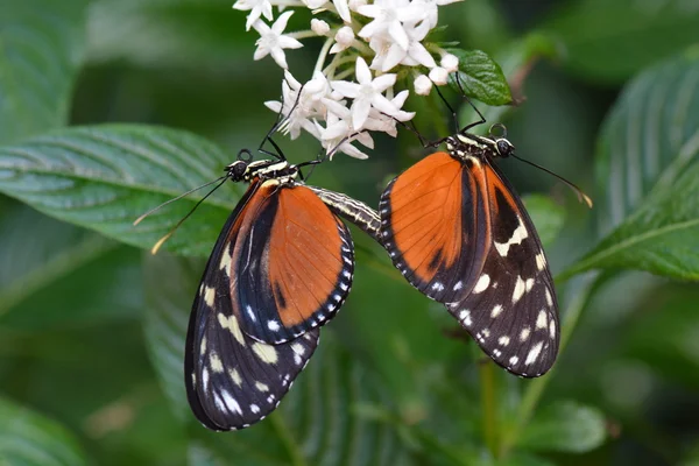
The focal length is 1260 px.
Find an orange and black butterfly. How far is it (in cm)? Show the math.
Pixel: (265, 294)
Endpoints: (218, 429), (297, 166)
Apparent span = √((297 - 218)² + (429 - 166)²) = 275 px
Physical span ≈ 4.0 cm
Distance = focal length × physical span / apparent span = 1260 × 4.0 / 275 = 18.3 cm
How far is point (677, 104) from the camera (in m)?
0.22
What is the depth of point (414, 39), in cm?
16.7
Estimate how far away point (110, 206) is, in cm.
18.2
